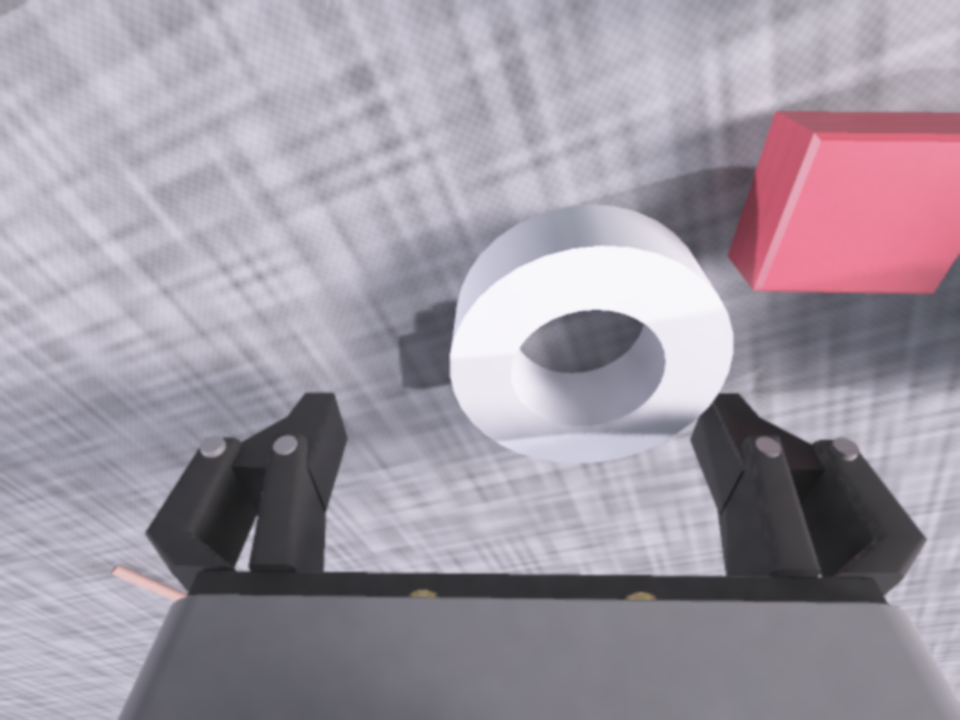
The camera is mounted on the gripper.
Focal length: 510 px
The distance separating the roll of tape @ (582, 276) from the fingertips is 43 mm.
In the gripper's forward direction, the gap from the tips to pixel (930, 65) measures 16 mm.
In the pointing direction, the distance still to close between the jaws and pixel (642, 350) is 9 mm.
